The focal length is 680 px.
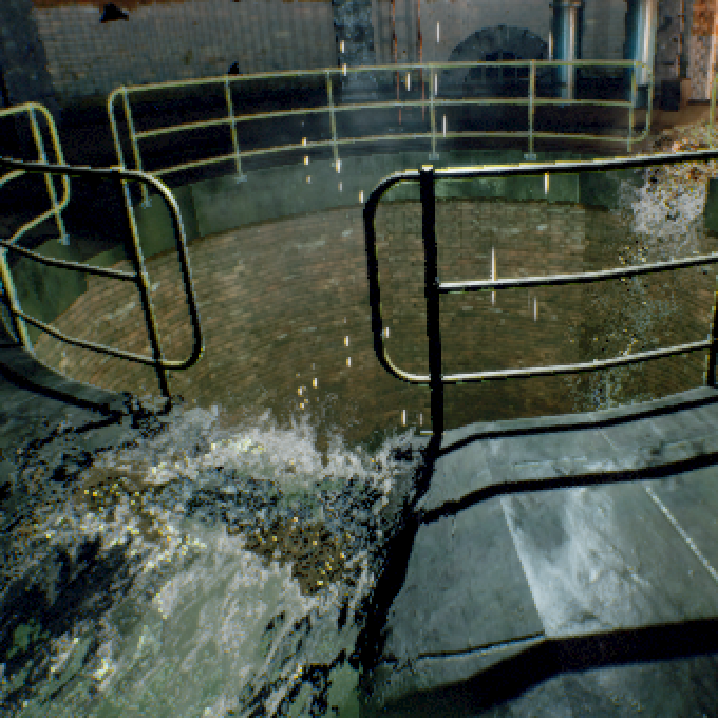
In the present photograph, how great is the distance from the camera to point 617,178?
8661 millimetres

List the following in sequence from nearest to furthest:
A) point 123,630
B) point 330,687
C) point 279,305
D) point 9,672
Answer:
1. point 330,687
2. point 9,672
3. point 123,630
4. point 279,305

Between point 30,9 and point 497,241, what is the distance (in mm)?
7521

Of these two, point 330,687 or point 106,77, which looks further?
point 106,77

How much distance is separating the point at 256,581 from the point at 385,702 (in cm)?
108

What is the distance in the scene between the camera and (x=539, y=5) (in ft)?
37.3

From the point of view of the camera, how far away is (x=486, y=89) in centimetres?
1222

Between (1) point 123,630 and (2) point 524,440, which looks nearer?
(1) point 123,630

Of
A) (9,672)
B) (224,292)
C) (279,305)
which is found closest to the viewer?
(9,672)

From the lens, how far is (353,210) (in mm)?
10335

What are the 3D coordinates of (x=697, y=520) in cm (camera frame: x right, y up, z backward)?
(130, -61, -250)

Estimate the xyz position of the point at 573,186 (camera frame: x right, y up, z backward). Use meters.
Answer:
(3.08, 2.47, -9.18)

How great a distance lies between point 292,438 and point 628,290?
5.88m

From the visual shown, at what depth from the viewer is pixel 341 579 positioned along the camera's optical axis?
119 inches

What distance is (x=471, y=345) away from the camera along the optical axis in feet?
37.5

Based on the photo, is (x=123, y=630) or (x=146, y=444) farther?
(x=146, y=444)

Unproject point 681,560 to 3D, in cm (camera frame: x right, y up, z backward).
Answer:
(115, -71, -234)

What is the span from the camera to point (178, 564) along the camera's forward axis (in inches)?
127

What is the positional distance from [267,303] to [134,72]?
178 inches

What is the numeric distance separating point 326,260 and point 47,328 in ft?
22.0

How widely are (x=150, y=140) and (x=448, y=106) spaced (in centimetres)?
522

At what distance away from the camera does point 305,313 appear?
35.6ft

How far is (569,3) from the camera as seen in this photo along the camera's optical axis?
10.6 meters
